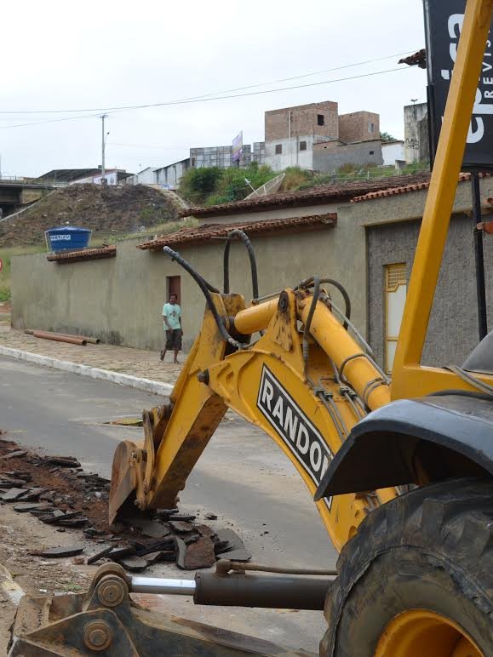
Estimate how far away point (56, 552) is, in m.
6.902
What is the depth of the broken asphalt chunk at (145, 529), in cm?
693.0
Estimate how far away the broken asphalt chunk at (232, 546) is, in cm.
713.3
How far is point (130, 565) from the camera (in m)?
6.494
